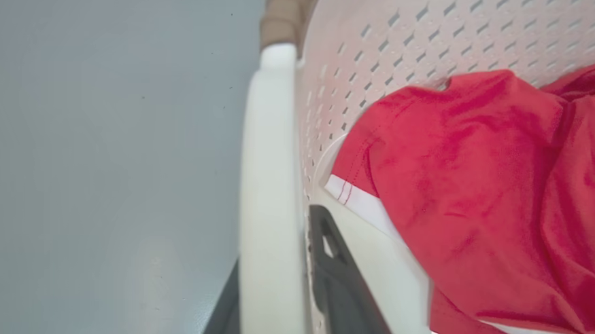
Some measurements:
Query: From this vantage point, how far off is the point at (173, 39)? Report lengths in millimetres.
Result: 457 mm.
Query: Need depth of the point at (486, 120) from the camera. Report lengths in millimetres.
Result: That's 182 mm.
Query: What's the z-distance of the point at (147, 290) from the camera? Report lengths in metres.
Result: 0.377 m, roughly.
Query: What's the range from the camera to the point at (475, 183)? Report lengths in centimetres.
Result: About 17.6 cm from the camera.
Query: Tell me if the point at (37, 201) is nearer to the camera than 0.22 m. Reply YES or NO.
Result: NO
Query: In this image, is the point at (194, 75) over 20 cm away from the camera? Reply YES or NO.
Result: YES
